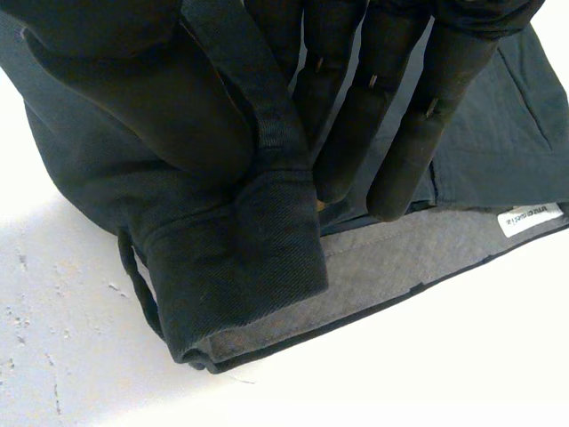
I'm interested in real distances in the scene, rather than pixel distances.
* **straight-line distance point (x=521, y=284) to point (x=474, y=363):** 7.6 cm
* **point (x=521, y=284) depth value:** 24.1 cm
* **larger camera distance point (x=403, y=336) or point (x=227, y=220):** Point (x=403, y=336)
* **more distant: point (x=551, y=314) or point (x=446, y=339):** Point (x=551, y=314)
